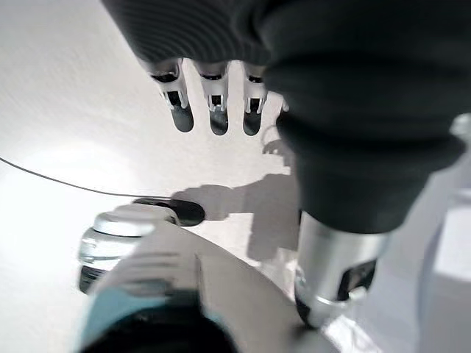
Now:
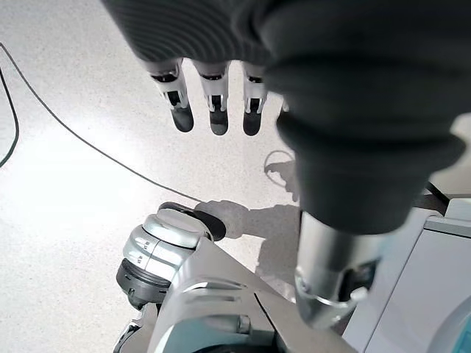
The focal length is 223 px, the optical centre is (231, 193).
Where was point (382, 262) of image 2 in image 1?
hidden
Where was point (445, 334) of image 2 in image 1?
[428, 253]
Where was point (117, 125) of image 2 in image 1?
[60, 131]
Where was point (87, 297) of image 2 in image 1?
[82, 310]
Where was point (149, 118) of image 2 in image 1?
[91, 116]
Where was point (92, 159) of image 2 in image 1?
[44, 173]
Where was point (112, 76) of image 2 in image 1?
[39, 80]
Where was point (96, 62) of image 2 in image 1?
[18, 70]
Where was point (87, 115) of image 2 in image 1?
[24, 128]
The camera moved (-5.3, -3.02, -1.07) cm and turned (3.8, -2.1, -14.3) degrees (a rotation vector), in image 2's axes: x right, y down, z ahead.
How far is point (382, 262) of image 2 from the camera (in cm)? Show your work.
Same point in image 1: hidden, so can't triangulate
Depth by eye: about 62.2 cm
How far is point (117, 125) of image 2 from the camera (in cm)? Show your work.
Same point in image 1: (60, 131)
Lens distortion: small
With the camera's turn undone = (60, 131) rotated by (-3.8, 2.1, 14.3) degrees = (94, 111)
Shift in x = 94 - 117 = -23 px
Pixels from centre = 94 - 231 = -137 px
Depth = (focal length * move right - pixels from centre * move ahead) / shift = (223 * (-5.3) - (-137) * (-1.07)) / (-23) = (-1181.9 - 146.59) / (-23) = -1328.49 / (-23) = 57.8 cm
